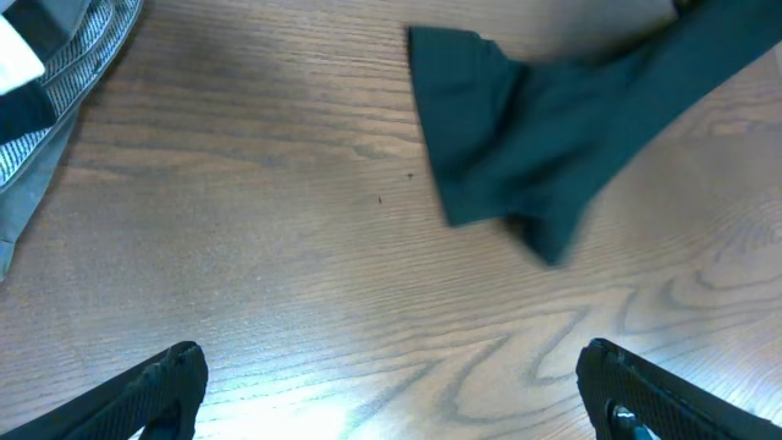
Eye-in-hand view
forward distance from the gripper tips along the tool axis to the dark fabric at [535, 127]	0.337 m.
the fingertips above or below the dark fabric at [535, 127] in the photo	Below.
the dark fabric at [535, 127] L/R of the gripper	Right.
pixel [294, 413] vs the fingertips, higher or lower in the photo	Lower.
